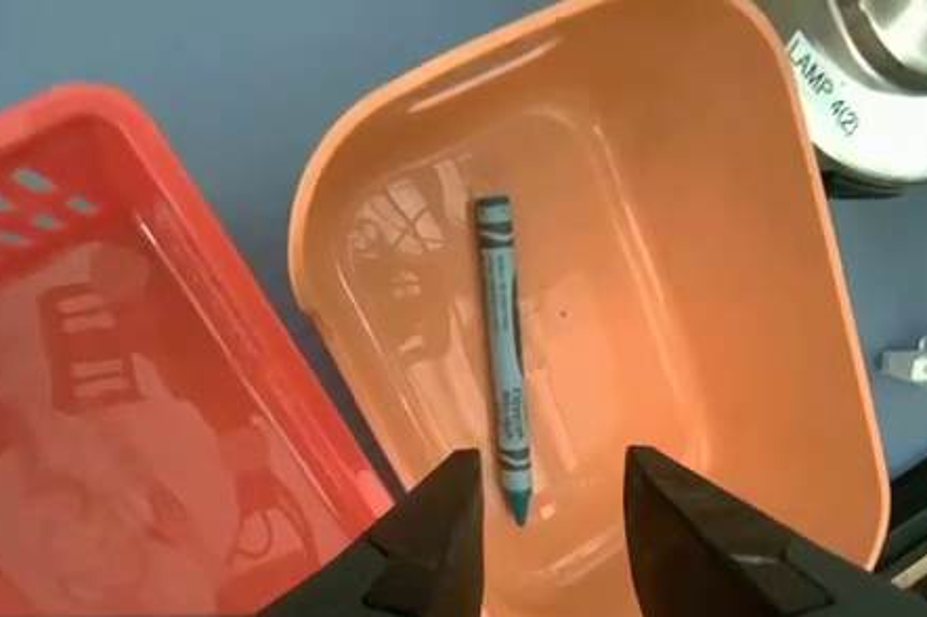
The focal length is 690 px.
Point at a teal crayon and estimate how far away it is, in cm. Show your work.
Position in the image: (491, 208)
Opposite edges: (492, 198), (519, 522)
Size in the image = √((519 − 492)² + (522 − 198)²) = 325 px
True size ≈ 8.8 cm
Depth = focal length × true size ÷ size in the image = 690 × 8.8 ÷ 325 = 18.7 cm
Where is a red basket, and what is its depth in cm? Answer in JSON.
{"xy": [91, 458], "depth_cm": 15.7}
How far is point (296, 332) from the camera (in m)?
0.170
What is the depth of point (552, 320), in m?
0.190
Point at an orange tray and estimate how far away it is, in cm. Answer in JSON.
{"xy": [611, 114], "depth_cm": 17.3}
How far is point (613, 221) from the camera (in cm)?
18.9
